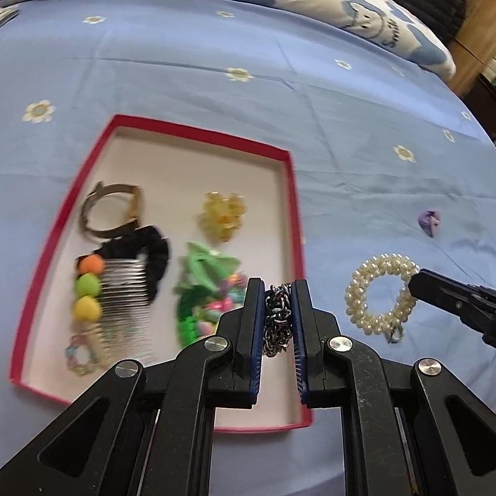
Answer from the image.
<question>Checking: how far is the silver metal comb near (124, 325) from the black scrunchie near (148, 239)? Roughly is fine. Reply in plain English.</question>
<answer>The distance is about 74 millimetres.</answer>
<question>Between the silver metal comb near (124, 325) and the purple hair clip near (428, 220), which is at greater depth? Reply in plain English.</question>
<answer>The purple hair clip, I'd say.</answer>
